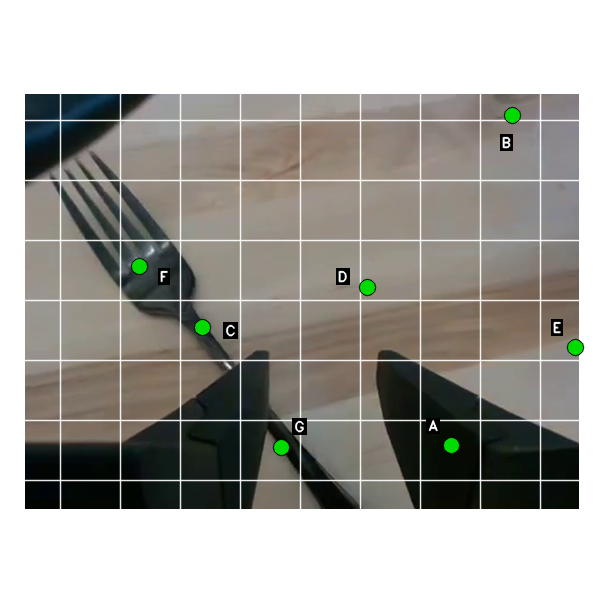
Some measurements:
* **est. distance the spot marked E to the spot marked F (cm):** 17
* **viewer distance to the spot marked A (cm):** 7
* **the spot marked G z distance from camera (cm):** 12
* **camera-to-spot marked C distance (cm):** 13
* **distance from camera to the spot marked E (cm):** 15
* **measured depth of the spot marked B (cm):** 20
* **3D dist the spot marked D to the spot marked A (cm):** 9
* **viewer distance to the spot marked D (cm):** 15
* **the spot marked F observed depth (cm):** 14
